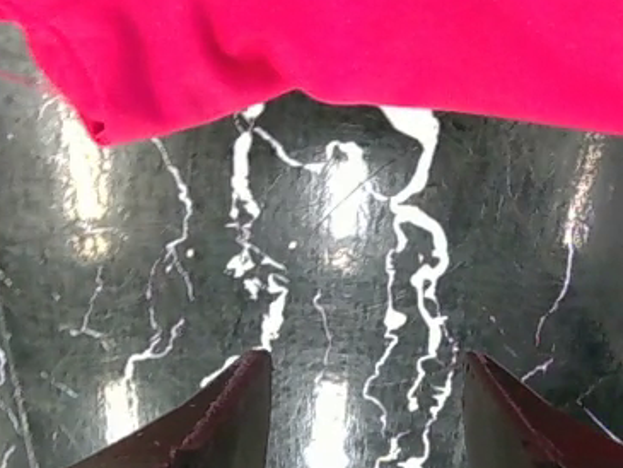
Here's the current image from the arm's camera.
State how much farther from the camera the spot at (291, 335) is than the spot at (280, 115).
3.3cm
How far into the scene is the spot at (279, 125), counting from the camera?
19.1cm
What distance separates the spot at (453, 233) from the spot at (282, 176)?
5.5cm
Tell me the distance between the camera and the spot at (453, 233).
20.5cm
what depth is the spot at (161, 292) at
21.7cm
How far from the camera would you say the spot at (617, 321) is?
21.8cm
